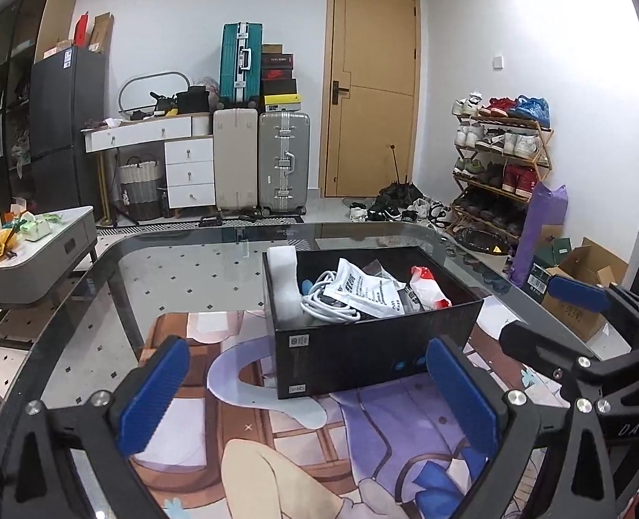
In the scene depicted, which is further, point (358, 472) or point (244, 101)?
point (244, 101)

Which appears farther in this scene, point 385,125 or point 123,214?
point 385,125

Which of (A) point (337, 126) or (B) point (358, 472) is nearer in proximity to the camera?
(B) point (358, 472)

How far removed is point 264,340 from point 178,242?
0.350 metres

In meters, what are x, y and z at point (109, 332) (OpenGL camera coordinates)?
(-0.250, -0.089, -0.262)

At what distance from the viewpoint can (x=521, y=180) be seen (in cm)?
120.7

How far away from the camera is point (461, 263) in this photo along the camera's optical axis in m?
0.506

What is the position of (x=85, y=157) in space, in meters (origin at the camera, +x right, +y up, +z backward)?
(-1.712, 0.748, -1.444)

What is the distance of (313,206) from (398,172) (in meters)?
0.969

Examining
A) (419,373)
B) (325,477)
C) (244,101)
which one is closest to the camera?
(325,477)

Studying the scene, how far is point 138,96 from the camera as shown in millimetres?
1612

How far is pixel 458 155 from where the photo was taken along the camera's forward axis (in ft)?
6.564

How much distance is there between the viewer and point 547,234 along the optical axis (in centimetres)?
109.4

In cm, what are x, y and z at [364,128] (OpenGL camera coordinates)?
(41.0, 116.2, -231.3)

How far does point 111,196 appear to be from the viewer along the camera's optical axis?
5.719 ft

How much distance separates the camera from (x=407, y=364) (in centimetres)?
22.1

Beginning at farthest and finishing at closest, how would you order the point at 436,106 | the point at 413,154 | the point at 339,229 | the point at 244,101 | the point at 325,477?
the point at 413,154, the point at 436,106, the point at 244,101, the point at 339,229, the point at 325,477

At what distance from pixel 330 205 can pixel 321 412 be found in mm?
2188

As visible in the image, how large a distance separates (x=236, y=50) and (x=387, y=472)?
6.797ft

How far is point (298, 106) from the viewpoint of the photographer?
177.9 cm

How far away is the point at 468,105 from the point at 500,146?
38.9 centimetres

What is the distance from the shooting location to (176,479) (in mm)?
125

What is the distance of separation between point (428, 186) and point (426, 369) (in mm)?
2525
